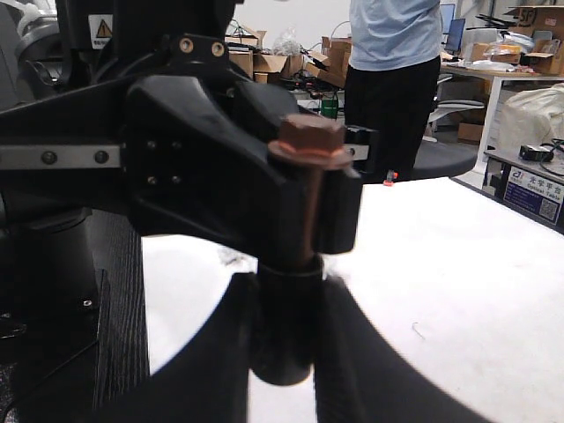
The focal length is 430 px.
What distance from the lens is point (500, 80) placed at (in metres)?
3.25

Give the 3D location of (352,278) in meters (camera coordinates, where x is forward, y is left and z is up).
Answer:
(0.506, -0.075, -0.102)

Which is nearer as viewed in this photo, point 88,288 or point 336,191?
point 336,191

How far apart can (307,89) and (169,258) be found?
1.99 m

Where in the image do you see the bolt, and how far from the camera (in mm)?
[306,145], 89 mm

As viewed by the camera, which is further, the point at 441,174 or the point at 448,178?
the point at 441,174

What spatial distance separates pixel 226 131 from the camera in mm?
101

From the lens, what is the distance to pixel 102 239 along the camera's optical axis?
582 mm

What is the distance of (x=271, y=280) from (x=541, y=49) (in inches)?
162.32

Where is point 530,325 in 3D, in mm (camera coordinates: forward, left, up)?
(437, -244, -134)

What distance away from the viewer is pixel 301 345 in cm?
11.0

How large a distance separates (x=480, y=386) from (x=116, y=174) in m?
0.35

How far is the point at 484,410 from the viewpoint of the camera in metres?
0.34

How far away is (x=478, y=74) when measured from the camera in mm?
3260

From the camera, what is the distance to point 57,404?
325 mm

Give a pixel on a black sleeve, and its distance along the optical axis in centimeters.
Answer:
(283, 325), 10.7 centimeters

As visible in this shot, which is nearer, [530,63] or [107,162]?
[107,162]

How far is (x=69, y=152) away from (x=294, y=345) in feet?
0.29

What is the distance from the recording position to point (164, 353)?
1.257 feet
